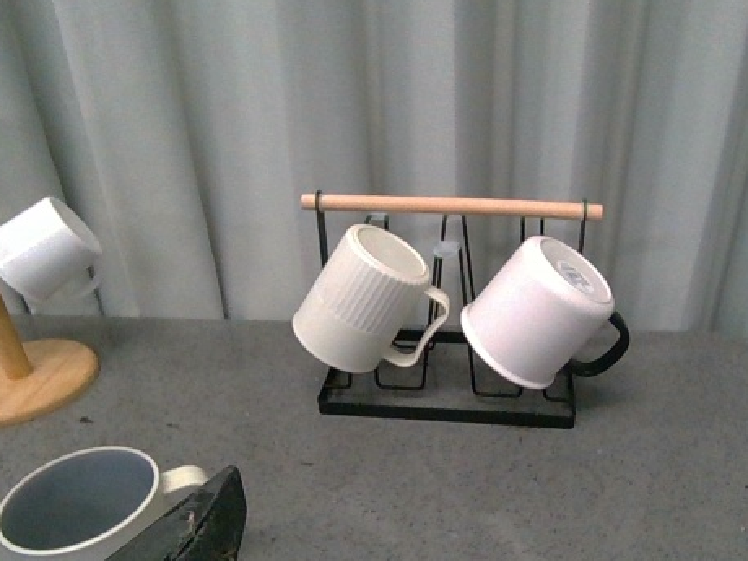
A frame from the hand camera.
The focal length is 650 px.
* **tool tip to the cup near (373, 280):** 15.6 in
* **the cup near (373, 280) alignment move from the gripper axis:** left by 2.5 in, then down by 5.4 in
